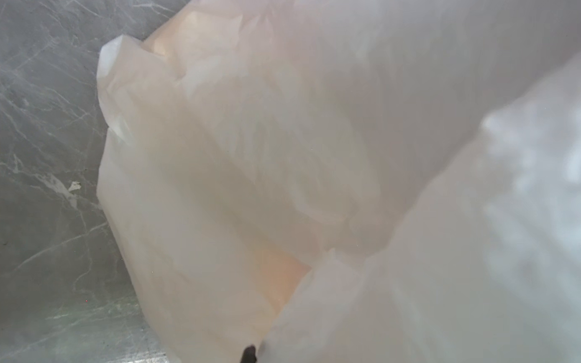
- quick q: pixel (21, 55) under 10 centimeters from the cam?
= No
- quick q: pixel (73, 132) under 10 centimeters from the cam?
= No
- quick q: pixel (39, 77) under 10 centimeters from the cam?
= No
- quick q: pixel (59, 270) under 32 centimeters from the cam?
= Yes
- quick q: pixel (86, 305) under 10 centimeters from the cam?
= No
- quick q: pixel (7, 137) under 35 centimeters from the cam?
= Yes
